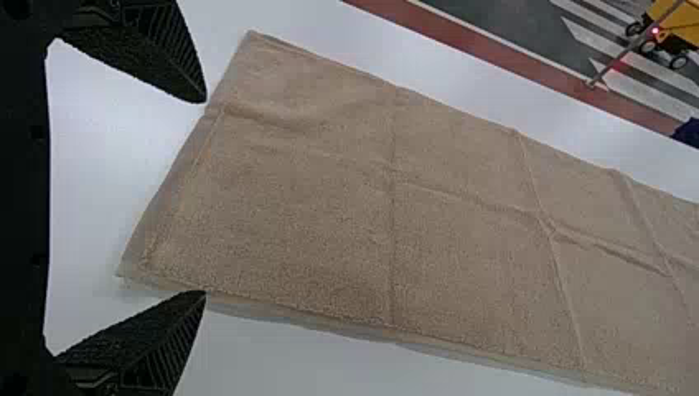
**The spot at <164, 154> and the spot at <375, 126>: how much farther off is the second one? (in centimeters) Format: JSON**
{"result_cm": 12.1}

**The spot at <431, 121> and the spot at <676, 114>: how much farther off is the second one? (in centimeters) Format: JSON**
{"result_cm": 317.0}

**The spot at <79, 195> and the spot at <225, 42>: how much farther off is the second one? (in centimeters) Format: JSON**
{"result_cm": 15.6}

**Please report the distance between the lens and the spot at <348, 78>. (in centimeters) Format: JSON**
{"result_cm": 44.8}

